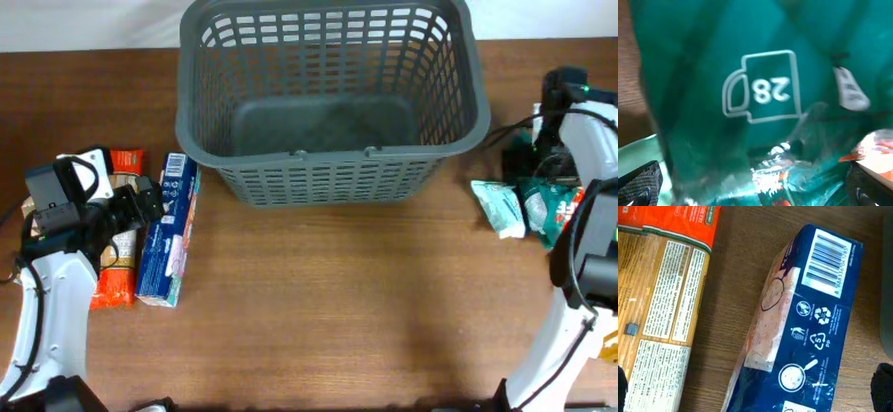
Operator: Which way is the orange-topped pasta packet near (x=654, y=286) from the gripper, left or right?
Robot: For alignment with the orange-topped pasta packet near (x=654, y=286), the direction of travel is left.
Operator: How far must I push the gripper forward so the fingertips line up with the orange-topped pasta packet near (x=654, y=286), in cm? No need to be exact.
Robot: The fingertips would draw even with the orange-topped pasta packet near (x=654, y=286) after a forward move of 9 cm.
